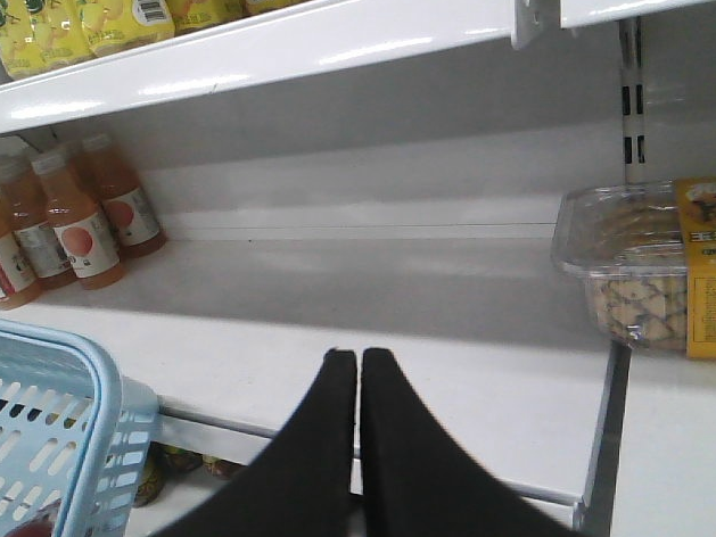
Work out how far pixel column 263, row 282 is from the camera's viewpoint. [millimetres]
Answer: Pixel column 263, row 282 lies at roughly 740 mm from the camera.
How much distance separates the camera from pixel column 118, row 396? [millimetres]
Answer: The range from the camera to pixel column 118, row 396 is 395 mm.
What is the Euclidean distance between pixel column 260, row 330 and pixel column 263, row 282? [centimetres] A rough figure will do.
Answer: Taking depth into account, pixel column 260, row 330 and pixel column 263, row 282 are 12 cm apart.
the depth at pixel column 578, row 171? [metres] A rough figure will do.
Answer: Along the camera's viewing axis, pixel column 578, row 171 is 0.59 m out.
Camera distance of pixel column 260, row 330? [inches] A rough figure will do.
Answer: From where the picture was taken, pixel column 260, row 330 is about 25 in away.
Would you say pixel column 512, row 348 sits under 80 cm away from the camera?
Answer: yes
